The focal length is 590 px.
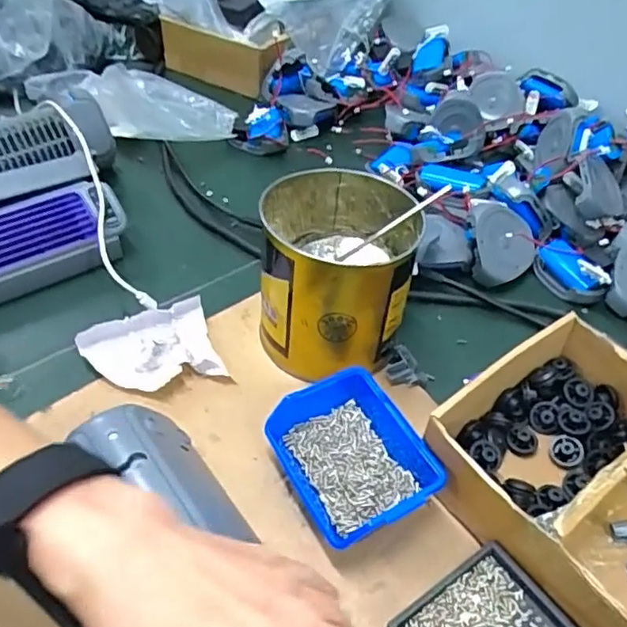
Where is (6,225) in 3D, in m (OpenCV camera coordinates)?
(-0.258, -0.074, 0.518)

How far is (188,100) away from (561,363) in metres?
0.509

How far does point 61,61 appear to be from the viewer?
743 mm

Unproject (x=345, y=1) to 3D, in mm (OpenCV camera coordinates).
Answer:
(41, -379, 734)

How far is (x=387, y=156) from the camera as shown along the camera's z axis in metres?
0.660

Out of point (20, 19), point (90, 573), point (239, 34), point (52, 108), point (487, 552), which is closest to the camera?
point (90, 573)

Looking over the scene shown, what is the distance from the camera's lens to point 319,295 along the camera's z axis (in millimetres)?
417

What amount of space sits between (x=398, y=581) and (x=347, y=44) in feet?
2.173

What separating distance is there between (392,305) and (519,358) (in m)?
0.099

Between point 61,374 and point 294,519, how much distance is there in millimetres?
221

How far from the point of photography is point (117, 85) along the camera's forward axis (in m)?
0.660

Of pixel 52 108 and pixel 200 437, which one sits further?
pixel 52 108

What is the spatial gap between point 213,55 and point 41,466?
2.140ft

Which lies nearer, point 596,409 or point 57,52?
point 596,409

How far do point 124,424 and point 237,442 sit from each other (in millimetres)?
100

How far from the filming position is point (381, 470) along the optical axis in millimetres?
406

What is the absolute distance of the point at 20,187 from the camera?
1.766 ft

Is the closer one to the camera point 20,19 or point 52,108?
point 52,108

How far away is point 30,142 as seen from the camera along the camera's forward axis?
0.585 m

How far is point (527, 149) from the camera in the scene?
67.1 centimetres

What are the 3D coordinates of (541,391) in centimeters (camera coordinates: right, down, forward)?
(17.6, 6.0, 44.3)

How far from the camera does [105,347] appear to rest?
0.475 m

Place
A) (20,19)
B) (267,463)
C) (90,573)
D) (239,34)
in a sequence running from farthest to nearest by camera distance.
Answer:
(239,34), (20,19), (267,463), (90,573)
